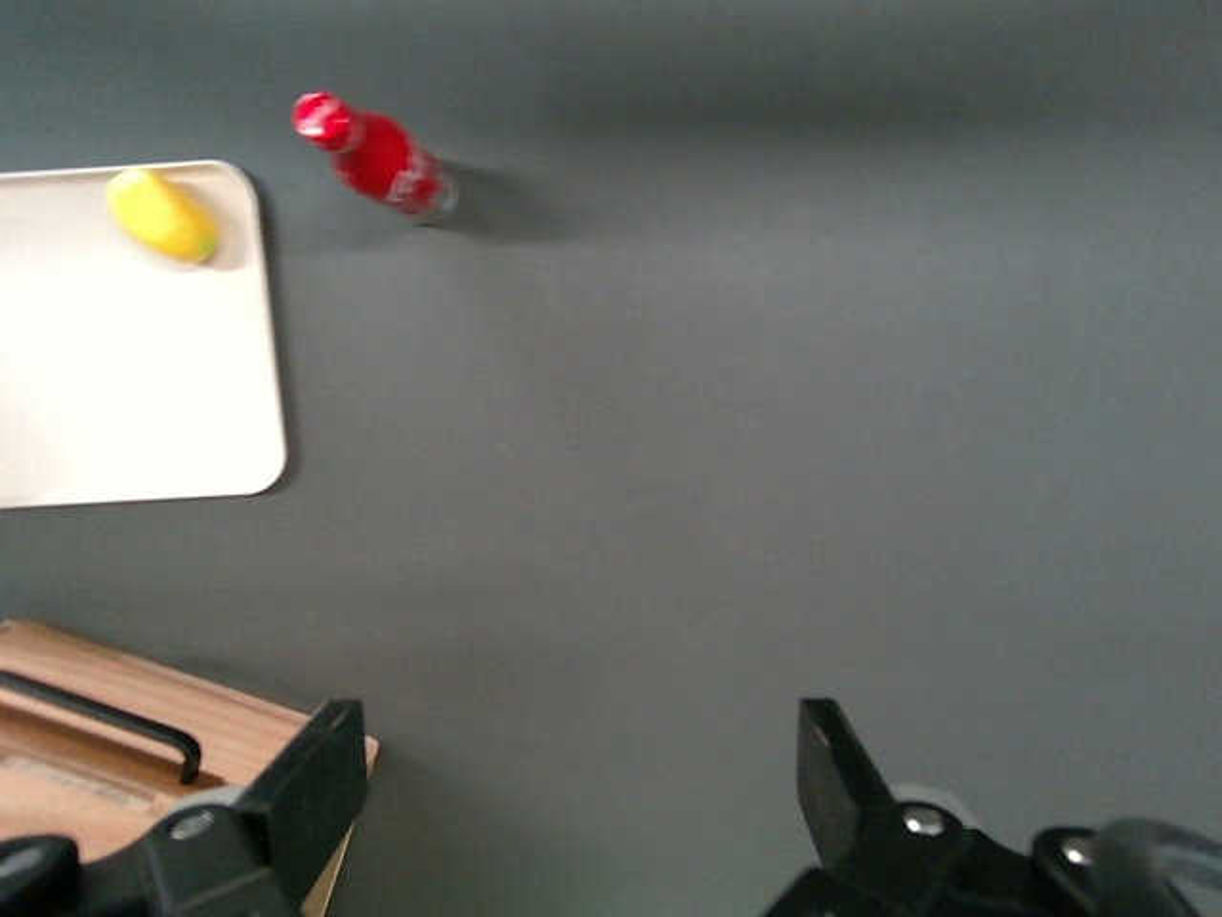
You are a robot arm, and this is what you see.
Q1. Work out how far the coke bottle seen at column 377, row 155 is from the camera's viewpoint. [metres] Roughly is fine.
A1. 0.45 metres

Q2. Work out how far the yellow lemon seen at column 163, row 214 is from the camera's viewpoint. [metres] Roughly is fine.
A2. 0.54 metres

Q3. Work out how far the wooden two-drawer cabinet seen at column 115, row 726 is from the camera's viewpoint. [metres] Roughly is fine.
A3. 0.51 metres

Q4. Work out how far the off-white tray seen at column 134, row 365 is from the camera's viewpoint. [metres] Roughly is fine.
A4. 0.61 metres

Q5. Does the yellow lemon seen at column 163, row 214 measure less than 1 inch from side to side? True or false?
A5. false

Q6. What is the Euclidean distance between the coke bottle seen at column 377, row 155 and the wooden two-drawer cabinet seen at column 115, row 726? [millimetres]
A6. 429 millimetres

